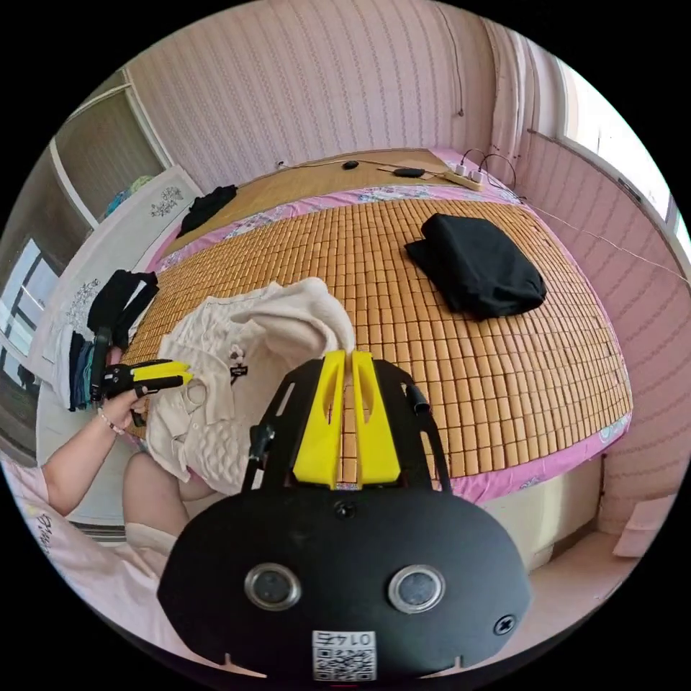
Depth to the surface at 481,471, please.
22.9 centimetres.

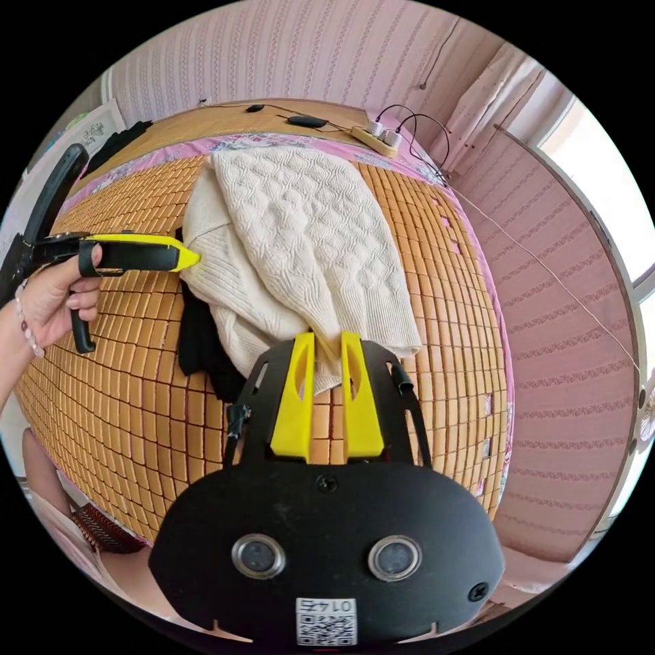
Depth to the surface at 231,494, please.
3.8 centimetres.

